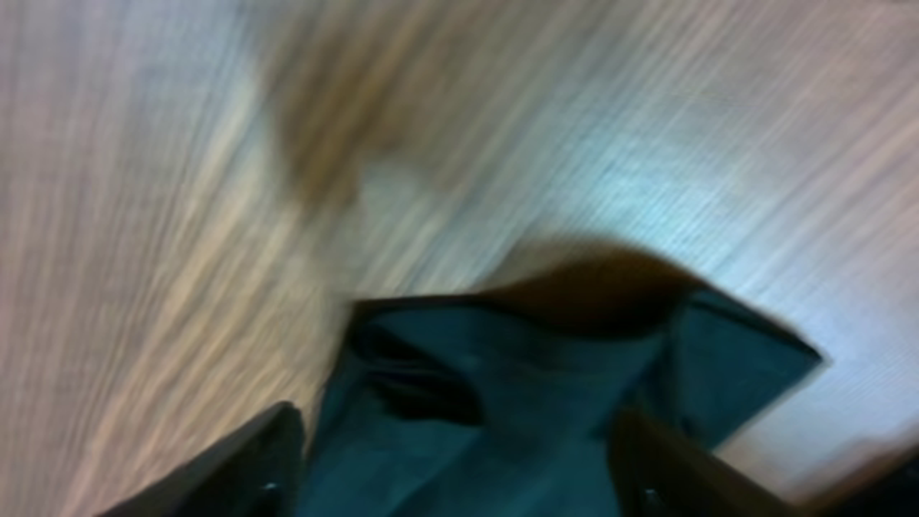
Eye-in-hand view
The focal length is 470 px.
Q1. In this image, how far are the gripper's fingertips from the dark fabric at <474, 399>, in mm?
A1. About 91 millimeters

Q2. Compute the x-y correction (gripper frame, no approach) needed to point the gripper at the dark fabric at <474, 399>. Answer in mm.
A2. Right by 7 millimeters, then down by 56 millimeters

